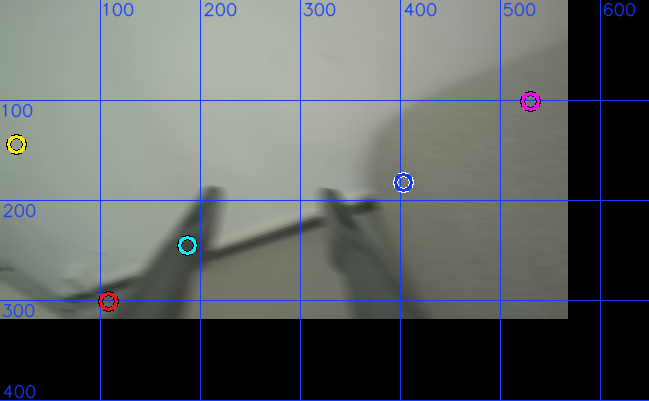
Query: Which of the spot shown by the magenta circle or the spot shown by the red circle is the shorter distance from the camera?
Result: The spot shown by the magenta circle
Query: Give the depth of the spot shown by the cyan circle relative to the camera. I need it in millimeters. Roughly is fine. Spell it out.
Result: Seventy-four millimetres
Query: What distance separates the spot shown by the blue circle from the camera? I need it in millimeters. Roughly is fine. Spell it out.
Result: Three hundred forty-one millimetres
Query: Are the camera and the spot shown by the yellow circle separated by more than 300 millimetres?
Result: Yes
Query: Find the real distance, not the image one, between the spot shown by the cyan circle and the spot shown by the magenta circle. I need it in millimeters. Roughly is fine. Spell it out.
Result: Three hundred eighty-three millimetres
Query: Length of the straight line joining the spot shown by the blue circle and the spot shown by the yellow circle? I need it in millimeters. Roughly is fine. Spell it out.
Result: Eight hundred ninety-two millimetres
